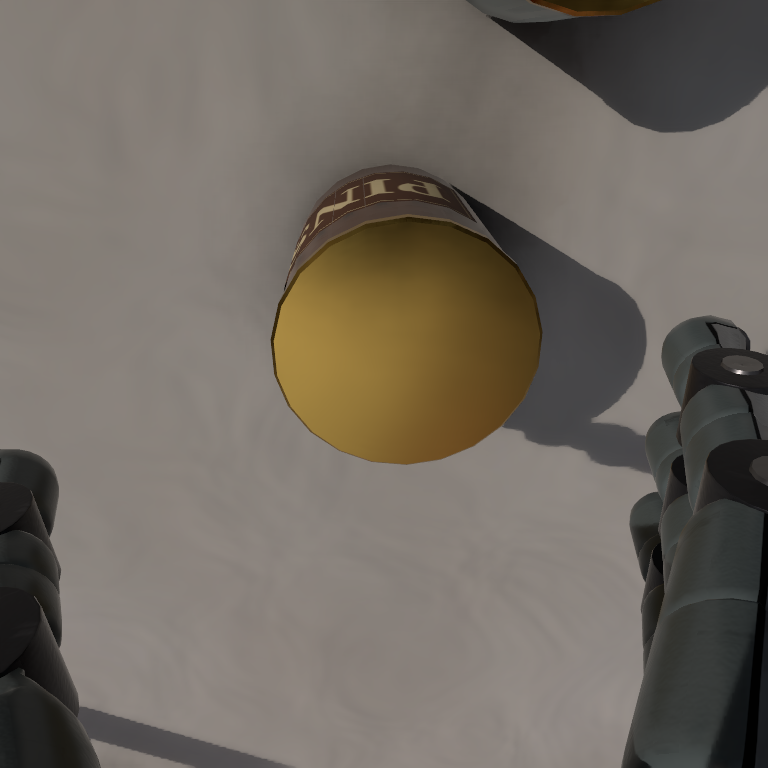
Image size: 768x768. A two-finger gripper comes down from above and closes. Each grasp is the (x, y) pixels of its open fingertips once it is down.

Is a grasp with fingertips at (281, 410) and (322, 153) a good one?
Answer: Yes

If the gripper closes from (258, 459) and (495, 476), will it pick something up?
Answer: No

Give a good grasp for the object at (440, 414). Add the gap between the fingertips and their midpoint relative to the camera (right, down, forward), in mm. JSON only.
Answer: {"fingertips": [[266, 337], [535, 288]], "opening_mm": 90, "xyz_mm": [5, -23, 206]}

